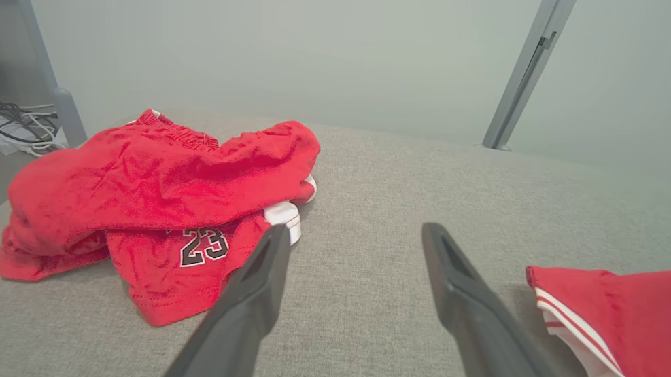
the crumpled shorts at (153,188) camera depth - 25.3 centimeters.
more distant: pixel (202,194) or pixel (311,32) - Pixel (311,32).
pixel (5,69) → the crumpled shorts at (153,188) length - 182.3 centimeters.
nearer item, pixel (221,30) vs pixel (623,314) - Pixel (623,314).
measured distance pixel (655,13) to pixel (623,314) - 74.0 centimeters.
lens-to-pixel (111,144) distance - 25.3 centimeters.
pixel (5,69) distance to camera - 146.3 centimeters.
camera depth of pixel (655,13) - 60.4 centimeters.
